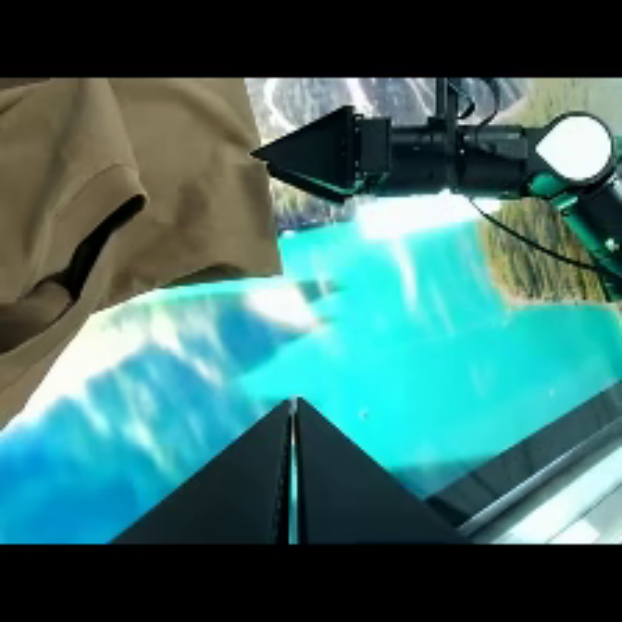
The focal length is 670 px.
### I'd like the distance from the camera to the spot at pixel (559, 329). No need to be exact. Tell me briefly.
The estimated depth of the spot at pixel (559, 329) from the camera is 86cm.

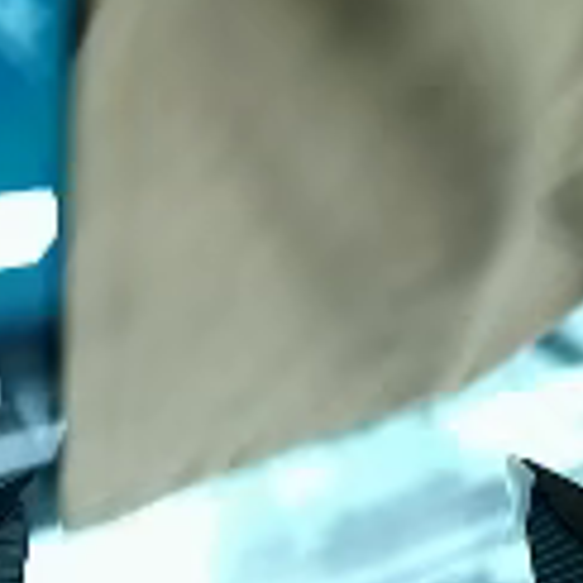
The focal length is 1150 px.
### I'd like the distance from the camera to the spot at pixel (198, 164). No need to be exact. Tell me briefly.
The estimated depth of the spot at pixel (198, 164) from the camera is 27cm.

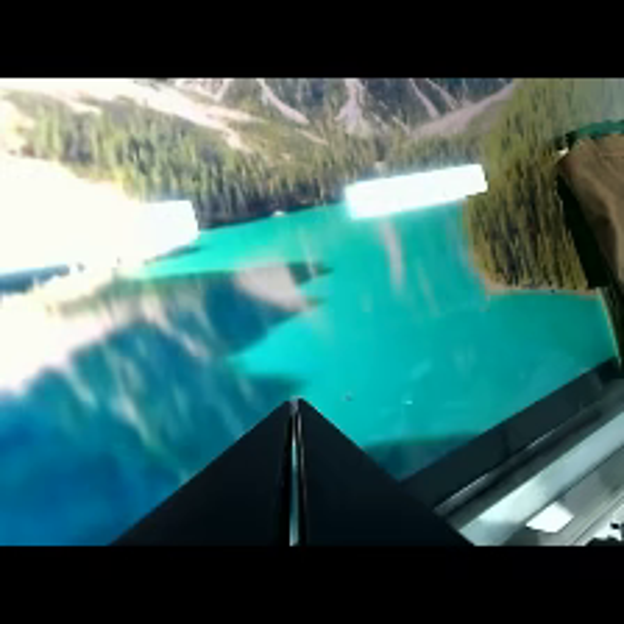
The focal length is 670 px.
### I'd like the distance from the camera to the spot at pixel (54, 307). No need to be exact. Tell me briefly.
The estimated depth of the spot at pixel (54, 307) from the camera is 49cm.

